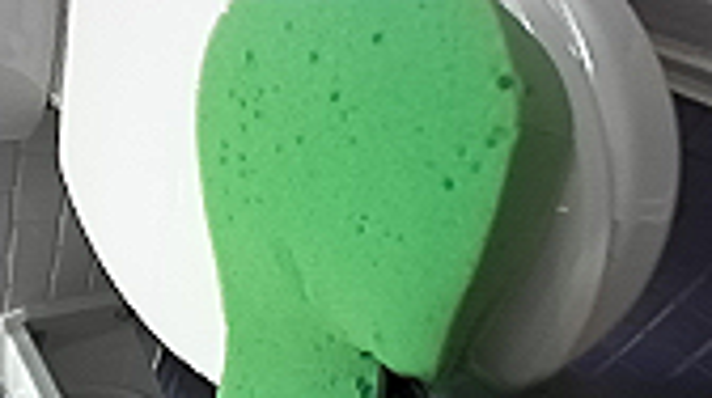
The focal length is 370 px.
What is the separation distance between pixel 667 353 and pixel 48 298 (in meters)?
1.168

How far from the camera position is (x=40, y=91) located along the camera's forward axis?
0.457 meters

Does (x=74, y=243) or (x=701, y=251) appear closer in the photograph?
(x=701, y=251)

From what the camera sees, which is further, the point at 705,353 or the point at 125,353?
the point at 125,353

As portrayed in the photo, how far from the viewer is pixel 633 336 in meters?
0.495

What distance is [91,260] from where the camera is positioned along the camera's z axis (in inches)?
34.38

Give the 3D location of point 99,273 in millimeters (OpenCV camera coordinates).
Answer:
(-610, 176, 912)

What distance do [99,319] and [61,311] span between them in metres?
0.104

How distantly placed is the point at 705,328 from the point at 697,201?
0.161m

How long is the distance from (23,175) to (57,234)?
162mm

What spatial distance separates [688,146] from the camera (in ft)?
1.474

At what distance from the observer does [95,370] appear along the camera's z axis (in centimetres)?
90.5

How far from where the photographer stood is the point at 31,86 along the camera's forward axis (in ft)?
1.471

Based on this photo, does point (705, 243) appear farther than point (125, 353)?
No

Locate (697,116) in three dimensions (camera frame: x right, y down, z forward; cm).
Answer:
(42.7, -10.4, 44.6)

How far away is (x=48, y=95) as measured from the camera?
1.532 feet

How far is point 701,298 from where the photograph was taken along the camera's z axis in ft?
1.487
